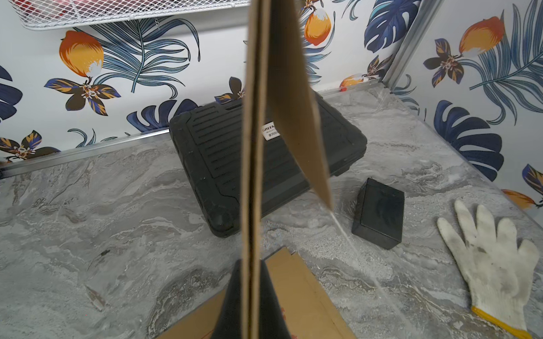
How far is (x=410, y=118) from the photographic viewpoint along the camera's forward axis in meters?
0.66

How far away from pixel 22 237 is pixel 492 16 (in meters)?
1.04

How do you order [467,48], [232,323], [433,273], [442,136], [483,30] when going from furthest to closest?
[442,136] > [467,48] > [483,30] > [433,273] > [232,323]

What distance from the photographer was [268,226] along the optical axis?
442 mm

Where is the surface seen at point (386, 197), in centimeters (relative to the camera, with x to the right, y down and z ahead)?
(21.8, 4.8, 45.7)

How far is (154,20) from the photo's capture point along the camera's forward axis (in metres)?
0.36

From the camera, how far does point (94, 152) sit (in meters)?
0.49

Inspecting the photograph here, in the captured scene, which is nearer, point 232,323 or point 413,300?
point 232,323

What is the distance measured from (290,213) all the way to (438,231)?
0.956ft

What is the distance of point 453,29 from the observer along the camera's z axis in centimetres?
57.9

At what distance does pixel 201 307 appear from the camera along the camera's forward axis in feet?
1.18

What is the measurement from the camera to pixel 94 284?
35.6cm

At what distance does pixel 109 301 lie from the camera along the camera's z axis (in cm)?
34.8

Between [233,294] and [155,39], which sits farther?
[155,39]

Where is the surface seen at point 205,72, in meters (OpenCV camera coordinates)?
(-0.152, -0.210, 0.483)

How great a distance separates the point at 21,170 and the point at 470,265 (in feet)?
2.96

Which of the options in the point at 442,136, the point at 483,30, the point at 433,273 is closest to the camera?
the point at 433,273

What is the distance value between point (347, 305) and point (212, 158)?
32.5 centimetres

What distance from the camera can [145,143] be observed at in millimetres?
514

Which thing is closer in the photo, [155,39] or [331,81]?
[155,39]

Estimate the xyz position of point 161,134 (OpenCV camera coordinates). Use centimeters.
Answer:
(-28.0, -8.4, 53.5)

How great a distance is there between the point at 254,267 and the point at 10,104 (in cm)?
60.8

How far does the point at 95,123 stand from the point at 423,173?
30.44 inches
